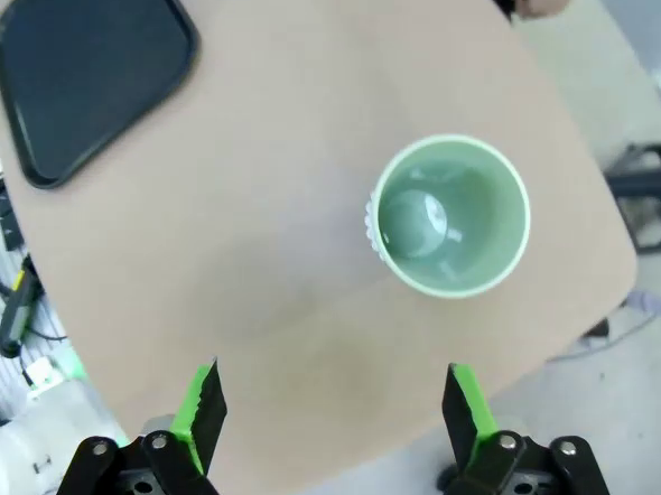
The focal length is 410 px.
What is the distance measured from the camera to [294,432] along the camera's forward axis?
1.262 feet

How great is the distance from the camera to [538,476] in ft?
0.262

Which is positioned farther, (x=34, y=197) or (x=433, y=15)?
(x=34, y=197)

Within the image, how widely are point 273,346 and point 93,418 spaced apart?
37.9cm

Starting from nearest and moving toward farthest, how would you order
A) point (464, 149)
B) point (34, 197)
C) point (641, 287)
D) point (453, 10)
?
point (464, 149), point (453, 10), point (34, 197), point (641, 287)

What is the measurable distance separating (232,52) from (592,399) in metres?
1.659

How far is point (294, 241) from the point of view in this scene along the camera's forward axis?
375 millimetres

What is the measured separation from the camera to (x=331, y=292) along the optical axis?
1.230ft

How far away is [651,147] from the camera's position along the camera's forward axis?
1159 mm

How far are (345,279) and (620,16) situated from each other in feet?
5.693

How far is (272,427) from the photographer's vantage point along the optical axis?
386mm

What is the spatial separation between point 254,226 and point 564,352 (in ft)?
4.491

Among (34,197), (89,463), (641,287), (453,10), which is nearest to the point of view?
(89,463)

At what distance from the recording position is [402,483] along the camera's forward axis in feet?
4.362

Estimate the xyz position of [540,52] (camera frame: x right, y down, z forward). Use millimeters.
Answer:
(780, -730, 1249)

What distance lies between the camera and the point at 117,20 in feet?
1.245

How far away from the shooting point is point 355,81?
365 millimetres

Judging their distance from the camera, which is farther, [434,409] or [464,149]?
[434,409]

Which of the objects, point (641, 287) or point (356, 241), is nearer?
point (356, 241)

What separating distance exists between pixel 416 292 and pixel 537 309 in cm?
12.6

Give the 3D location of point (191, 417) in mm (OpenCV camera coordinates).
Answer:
(-39, 47, 102)

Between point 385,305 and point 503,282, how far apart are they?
116 millimetres

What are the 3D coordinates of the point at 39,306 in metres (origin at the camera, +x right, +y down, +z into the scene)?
(-0.491, 0.096, 0.558)
